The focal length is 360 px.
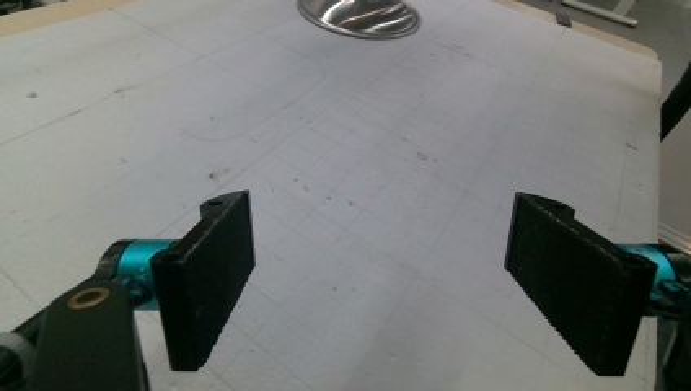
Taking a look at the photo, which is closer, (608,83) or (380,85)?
(380,85)

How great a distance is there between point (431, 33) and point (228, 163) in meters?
0.30

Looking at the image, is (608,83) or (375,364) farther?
(608,83)

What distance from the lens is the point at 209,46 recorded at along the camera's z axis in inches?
12.82

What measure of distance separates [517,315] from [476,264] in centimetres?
3.3

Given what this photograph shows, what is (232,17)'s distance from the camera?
370mm

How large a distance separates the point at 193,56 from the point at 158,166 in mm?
138

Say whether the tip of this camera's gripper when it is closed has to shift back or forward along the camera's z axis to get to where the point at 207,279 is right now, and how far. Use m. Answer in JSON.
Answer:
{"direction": "back", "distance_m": 0.040}

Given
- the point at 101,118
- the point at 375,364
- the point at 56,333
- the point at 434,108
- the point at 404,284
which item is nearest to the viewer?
the point at 56,333

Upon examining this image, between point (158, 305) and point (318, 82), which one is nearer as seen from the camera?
point (158, 305)

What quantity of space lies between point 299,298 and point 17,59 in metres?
0.30

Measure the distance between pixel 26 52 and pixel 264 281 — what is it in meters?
0.29

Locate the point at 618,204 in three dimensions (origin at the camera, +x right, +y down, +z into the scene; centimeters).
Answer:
(20.0, 0.7, 25.7)

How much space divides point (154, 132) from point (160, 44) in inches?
4.92

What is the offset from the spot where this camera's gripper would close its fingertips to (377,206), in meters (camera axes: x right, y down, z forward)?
(0.011, -0.001, 0.111)

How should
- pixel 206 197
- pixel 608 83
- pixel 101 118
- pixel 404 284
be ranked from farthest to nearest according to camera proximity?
pixel 608 83 → pixel 101 118 → pixel 206 197 → pixel 404 284

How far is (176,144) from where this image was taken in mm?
238

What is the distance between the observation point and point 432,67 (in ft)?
1.17

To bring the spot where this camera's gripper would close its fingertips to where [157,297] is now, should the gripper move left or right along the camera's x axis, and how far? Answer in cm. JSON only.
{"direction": "left", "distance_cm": 4.5}

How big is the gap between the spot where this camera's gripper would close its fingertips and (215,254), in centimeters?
5.3

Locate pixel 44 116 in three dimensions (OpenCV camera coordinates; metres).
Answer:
(-0.206, -0.054, 0.240)

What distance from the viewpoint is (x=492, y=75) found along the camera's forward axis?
360mm

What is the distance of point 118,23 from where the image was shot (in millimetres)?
332

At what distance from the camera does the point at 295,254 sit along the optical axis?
0.638 ft

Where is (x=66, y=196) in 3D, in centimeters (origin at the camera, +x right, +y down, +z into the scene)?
(-16.0, 0.1, 20.0)

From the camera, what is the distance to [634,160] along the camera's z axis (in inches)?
11.68

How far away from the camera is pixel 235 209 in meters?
0.09
